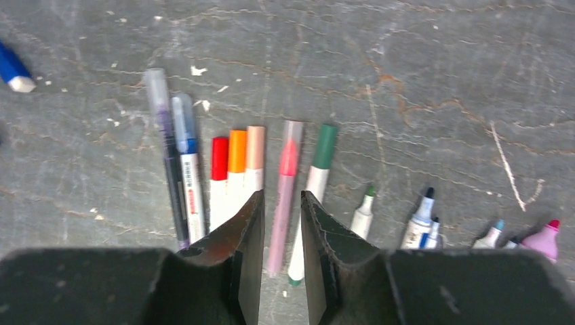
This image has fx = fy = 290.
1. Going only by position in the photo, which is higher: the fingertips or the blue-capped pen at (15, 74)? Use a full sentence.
The blue-capped pen at (15, 74) is higher in the photo.
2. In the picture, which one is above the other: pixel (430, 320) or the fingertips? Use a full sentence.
The fingertips appear above pixel (430, 320) in the picture.
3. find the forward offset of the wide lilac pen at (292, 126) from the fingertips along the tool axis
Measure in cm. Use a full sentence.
Only counting the approach direction, the wide lilac pen at (292, 126) is forward of the fingertip plane by 6.6 cm.
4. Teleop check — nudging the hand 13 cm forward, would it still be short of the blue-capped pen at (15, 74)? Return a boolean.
False
